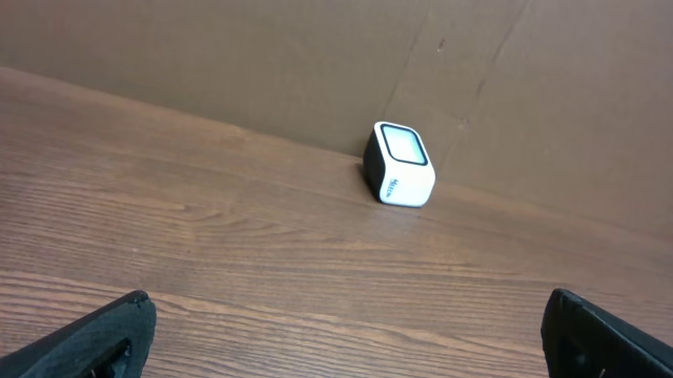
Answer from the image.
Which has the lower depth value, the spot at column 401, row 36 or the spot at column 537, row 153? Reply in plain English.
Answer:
The spot at column 401, row 36 is the nearer one.
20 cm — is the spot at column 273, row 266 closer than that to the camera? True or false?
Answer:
False.
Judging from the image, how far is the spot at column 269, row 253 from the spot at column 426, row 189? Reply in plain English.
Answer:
27.7 cm
